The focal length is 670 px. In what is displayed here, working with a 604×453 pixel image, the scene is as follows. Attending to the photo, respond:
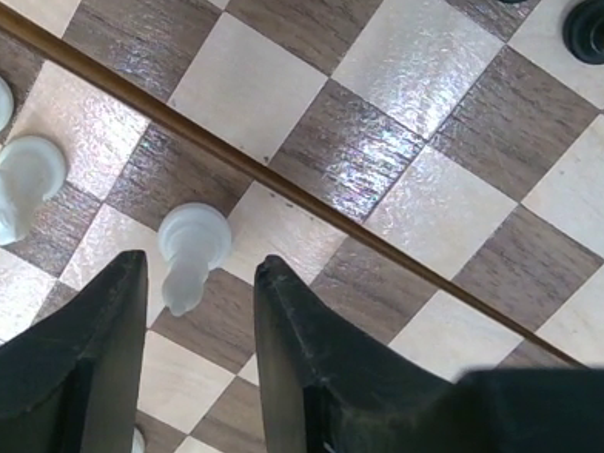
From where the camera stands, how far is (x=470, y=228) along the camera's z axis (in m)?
0.186

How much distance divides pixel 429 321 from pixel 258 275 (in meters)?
0.080

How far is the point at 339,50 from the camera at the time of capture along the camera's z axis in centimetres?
16.2

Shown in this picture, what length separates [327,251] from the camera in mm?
186

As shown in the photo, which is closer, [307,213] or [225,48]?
[225,48]

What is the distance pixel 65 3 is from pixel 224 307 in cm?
9.4

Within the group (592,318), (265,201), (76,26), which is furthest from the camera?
(592,318)

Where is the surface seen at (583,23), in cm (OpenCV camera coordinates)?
(6.4, -4.7, 16.0)

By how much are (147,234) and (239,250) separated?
26 mm

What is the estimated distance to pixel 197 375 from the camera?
20.5 centimetres

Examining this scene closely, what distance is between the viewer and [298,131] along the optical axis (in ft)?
0.561

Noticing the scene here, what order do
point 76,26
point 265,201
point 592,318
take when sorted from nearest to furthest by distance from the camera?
1. point 76,26
2. point 265,201
3. point 592,318

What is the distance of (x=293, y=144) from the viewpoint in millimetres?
172

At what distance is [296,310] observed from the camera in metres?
0.104

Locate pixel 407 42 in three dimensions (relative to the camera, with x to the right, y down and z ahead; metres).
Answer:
(0.025, -0.044, 0.163)

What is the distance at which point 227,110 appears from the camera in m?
0.167

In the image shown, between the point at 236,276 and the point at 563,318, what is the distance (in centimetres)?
9.2

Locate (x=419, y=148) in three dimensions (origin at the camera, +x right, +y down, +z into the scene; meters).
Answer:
(0.029, -0.020, 0.175)

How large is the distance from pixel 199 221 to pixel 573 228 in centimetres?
9.9

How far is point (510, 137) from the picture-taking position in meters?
0.175

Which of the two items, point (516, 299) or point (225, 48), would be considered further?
point (516, 299)

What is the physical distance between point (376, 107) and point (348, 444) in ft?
0.421
